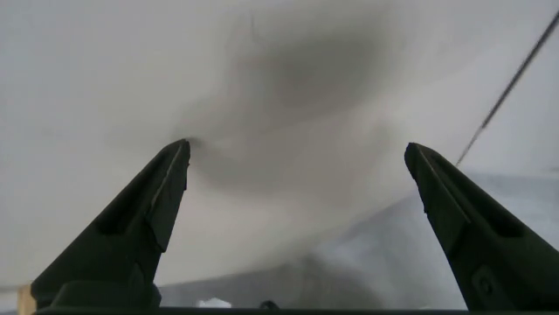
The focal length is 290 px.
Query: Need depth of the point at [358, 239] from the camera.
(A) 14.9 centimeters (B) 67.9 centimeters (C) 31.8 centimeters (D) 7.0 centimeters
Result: (B) 67.9 centimeters
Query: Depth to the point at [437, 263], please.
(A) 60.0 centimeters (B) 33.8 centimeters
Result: (A) 60.0 centimeters
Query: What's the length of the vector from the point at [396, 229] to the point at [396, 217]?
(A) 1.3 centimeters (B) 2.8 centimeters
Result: (B) 2.8 centimeters
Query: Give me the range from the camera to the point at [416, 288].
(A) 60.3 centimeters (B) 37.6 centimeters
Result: (A) 60.3 centimeters
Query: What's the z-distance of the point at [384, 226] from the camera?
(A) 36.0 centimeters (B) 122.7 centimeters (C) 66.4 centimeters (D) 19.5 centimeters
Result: (C) 66.4 centimeters
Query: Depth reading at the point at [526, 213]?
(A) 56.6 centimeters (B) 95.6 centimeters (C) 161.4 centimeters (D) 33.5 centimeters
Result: (A) 56.6 centimeters
